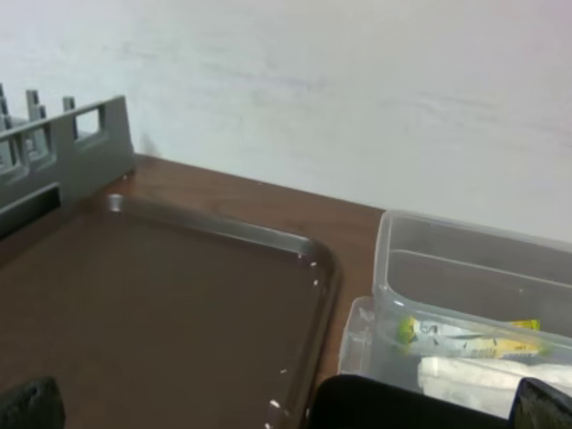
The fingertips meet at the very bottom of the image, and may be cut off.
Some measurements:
Hey, is the grey dish rack seen at (24, 166) within 30 centimetres of your fingertips right now? Yes or no? No.
Left or right: where is the brown tray seen at (161, 302) relative to the jaws? Left.
Work out how far the brown tray seen at (161, 302) is from the camera's viewpoint. (in cm) 38.3 centimetres.
